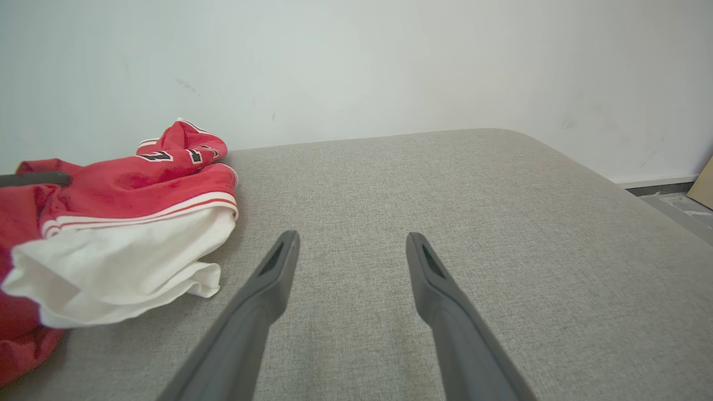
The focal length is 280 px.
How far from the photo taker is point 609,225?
0.233m

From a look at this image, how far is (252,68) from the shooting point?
552 millimetres

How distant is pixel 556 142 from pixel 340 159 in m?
0.667

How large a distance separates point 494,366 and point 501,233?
7.40 inches

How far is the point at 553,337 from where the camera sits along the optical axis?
0.518 feet

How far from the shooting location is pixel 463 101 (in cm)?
62.9

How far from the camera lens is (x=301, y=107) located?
603mm

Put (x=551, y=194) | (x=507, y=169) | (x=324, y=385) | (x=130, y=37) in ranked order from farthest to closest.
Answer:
(x=130, y=37), (x=507, y=169), (x=551, y=194), (x=324, y=385)

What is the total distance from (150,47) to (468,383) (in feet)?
2.290

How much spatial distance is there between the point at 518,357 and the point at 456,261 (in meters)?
0.070

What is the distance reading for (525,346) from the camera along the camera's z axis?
0.156m

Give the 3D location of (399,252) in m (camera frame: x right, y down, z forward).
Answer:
(0.035, 0.041, 0.213)

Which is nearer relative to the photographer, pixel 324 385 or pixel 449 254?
pixel 324 385

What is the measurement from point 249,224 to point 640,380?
28.0cm

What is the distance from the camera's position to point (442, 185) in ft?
0.950

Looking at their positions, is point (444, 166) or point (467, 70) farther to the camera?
point (467, 70)

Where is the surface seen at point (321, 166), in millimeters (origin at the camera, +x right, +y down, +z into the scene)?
(-41, -39, 338)

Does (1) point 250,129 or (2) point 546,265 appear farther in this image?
(1) point 250,129

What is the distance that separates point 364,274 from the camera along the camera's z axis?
0.198 meters

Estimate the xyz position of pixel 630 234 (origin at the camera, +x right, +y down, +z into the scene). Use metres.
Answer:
(0.232, 0.031, 0.222)

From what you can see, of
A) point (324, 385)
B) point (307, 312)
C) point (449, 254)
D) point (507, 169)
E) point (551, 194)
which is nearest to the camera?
point (324, 385)

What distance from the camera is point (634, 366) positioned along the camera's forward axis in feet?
0.467

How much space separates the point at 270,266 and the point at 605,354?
192 mm
